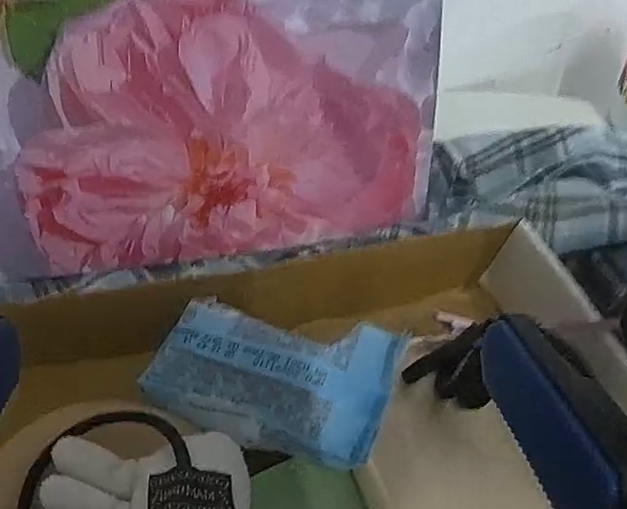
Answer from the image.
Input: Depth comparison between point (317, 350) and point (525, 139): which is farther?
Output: point (525, 139)
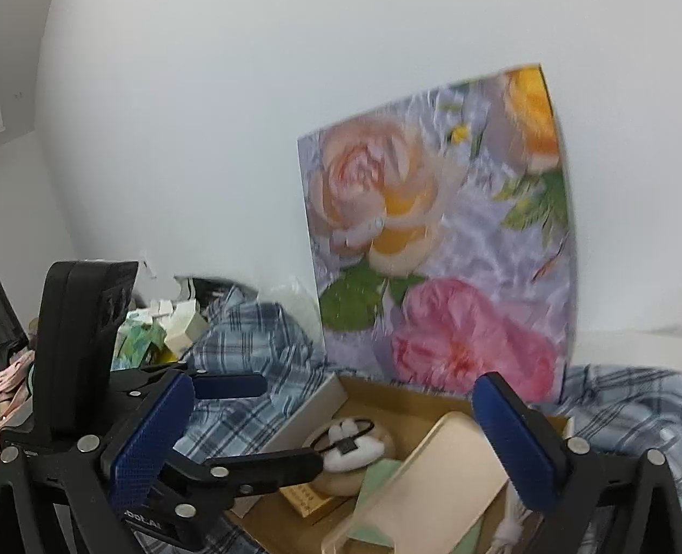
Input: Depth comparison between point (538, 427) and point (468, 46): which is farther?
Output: point (468, 46)
